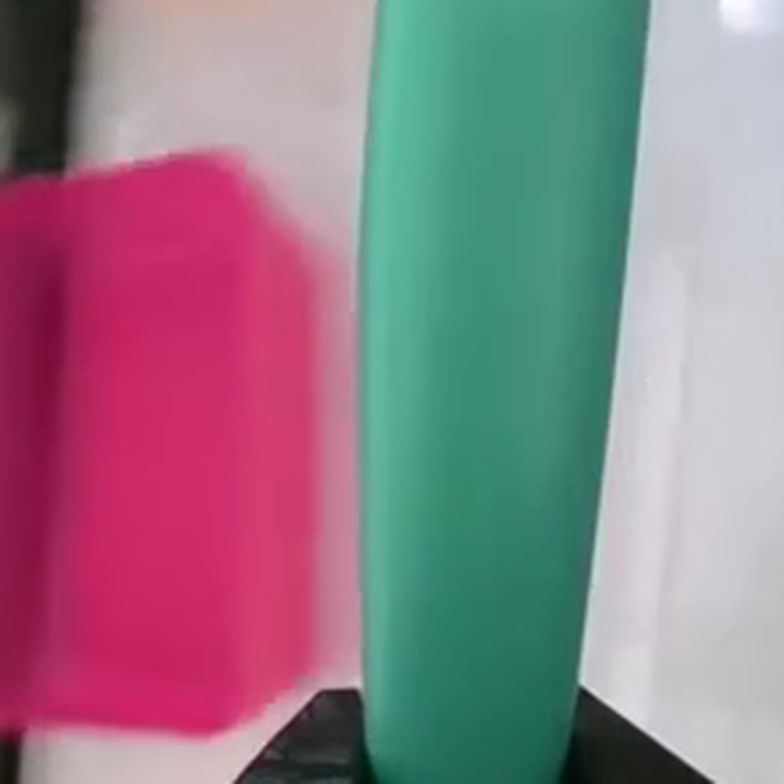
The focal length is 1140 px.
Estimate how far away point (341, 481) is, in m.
0.41
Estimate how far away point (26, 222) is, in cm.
40.3
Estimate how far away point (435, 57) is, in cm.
7.2
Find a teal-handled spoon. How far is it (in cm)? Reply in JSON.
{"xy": [495, 376], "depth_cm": 7.6}
